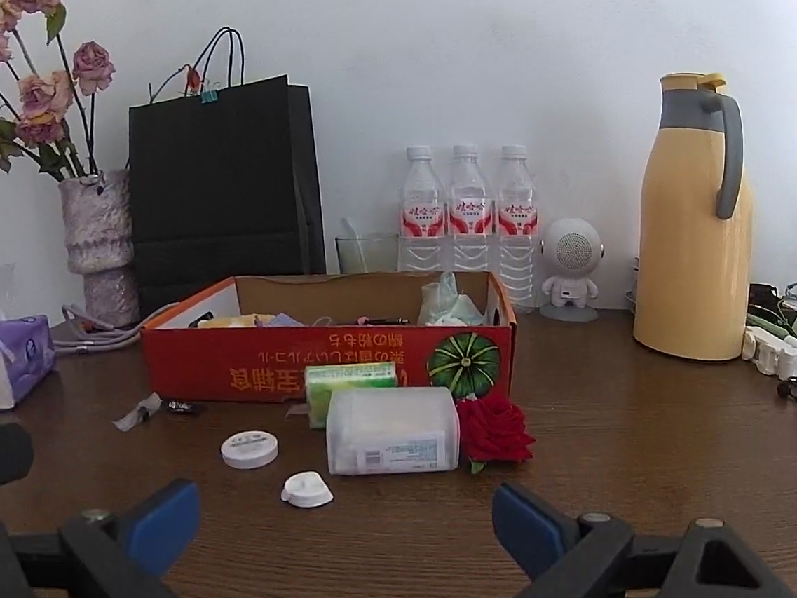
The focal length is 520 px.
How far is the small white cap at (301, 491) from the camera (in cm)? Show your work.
Physical span ≈ 3.0 cm
Endpoints: (280, 497), (327, 485)
Apparent span = √((327 − 280)² + (497 − 485)²) = 49 px
Depth = focal length × physical span ÷ apparent span = 520 × 3.0 ÷ 49 = 31.8 cm
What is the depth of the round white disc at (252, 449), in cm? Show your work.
Physical span ≈ 4.0 cm
Endpoints: (221, 453), (277, 447)
Apparent span = √((277 − 221)² + (453 − 447)²) = 56 px
Depth = focal length × physical span ÷ apparent span = 520 × 4.0 ÷ 56 = 37.1 cm
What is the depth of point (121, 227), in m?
0.699
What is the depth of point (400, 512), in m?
0.298
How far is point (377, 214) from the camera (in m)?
0.717
